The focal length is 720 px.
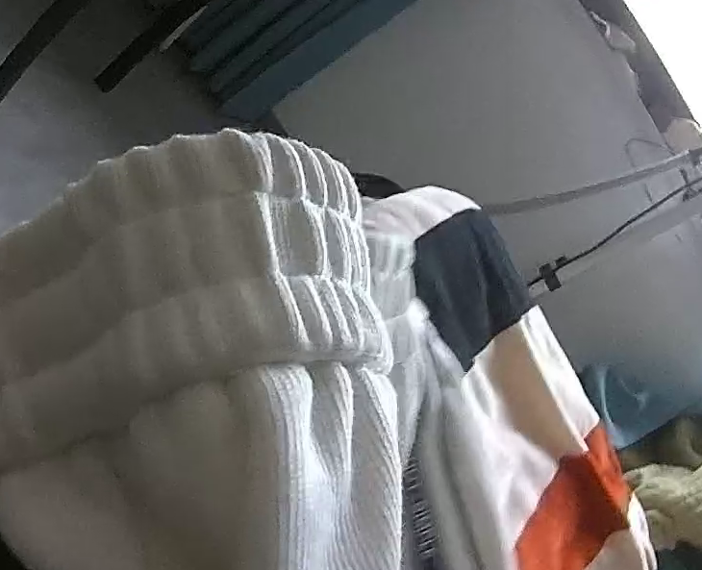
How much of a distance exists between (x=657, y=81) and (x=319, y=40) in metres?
0.807

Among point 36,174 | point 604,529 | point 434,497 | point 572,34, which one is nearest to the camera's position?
point 434,497

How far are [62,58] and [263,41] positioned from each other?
19.49 inches

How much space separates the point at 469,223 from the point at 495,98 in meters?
1.202

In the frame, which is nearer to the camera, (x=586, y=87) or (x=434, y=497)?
(x=434, y=497)

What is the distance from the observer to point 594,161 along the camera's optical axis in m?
1.611

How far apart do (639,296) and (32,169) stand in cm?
134.5

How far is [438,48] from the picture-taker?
1673 mm

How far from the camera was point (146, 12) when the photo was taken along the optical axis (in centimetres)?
173.1

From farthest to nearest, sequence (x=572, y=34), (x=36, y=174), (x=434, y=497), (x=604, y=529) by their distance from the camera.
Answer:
(x=572, y=34) → (x=36, y=174) → (x=604, y=529) → (x=434, y=497)

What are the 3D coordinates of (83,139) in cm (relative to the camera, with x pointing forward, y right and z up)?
(133.3, -51.4, 29.8)

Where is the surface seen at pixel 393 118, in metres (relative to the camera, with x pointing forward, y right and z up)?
(1.742, 0.110, 0.409)

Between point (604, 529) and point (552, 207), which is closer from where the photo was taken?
point (604, 529)

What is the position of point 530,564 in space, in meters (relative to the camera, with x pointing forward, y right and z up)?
(0.447, 0.124, -0.182)

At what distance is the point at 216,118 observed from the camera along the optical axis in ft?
5.771

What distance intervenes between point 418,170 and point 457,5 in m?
0.422

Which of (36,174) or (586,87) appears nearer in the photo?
(36,174)

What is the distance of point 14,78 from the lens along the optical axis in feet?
3.797

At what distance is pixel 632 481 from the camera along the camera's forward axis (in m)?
1.361

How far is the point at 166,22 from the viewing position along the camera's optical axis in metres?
1.386

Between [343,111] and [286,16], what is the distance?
28.4cm

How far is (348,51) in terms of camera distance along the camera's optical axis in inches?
68.81

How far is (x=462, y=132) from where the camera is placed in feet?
5.535
